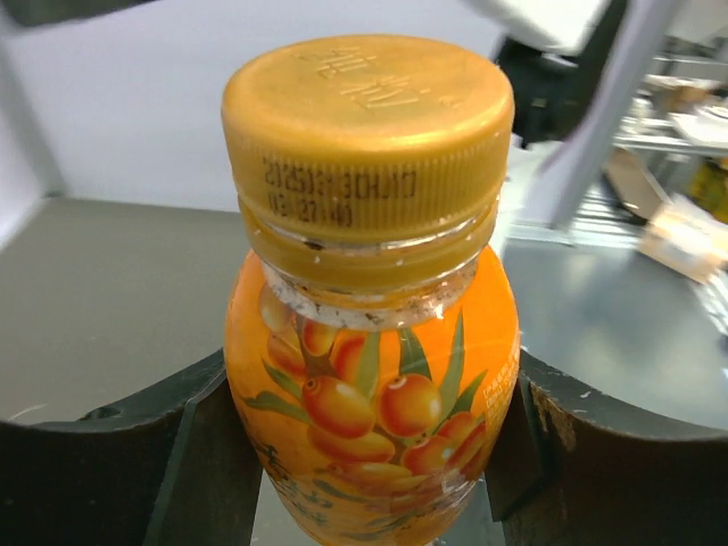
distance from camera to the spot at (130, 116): 77.6 cm.
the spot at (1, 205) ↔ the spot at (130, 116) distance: 27.4 cm.
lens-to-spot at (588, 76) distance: 38.8 cm.
